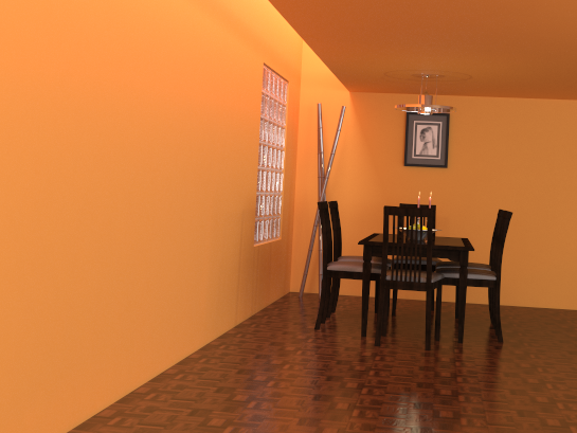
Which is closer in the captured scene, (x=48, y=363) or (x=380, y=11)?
(x=48, y=363)

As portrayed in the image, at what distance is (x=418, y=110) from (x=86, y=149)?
3.64 meters

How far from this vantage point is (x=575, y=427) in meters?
3.68

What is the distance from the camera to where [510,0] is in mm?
3898

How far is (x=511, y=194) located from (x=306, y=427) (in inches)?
183

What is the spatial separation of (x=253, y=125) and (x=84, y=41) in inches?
116

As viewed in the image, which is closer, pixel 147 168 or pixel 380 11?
pixel 147 168

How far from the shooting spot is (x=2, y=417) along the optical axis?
9.20ft

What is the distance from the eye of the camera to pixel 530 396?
4.21 meters

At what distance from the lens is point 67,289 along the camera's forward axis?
322 cm

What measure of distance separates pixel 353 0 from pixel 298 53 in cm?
367

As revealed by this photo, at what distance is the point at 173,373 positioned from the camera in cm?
438

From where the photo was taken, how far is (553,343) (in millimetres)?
5784

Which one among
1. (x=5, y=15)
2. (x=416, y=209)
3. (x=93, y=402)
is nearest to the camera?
(x=5, y=15)

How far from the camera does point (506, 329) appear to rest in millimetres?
6297

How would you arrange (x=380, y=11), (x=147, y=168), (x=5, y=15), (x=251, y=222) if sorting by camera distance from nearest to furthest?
(x=5, y=15) → (x=147, y=168) → (x=380, y=11) → (x=251, y=222)

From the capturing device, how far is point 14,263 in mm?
2806

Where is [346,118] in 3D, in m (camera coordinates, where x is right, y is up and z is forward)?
(0.49, 0.83, 7.90)

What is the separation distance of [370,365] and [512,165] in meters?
3.45

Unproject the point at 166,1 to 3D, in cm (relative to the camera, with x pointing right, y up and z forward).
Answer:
(-53, 94, 409)

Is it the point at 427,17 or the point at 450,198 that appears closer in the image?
the point at 427,17

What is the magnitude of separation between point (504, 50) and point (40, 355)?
3.27 m

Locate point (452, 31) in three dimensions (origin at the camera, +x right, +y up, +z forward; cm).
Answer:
(84, 94, 471)
